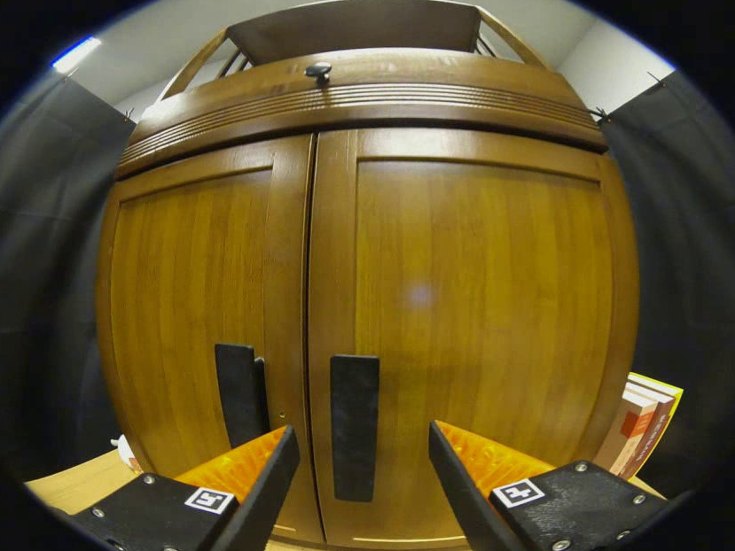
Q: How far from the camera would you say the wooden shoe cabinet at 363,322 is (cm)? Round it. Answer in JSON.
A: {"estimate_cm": 20}
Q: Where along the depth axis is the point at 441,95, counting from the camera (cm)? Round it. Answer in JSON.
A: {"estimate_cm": 20}
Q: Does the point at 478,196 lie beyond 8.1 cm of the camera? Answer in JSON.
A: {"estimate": true}
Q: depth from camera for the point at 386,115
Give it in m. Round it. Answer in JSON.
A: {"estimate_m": 0.20}
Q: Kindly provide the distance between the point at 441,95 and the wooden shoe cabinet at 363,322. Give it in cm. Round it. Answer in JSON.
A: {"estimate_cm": 24}
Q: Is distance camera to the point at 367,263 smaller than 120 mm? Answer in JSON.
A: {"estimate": false}
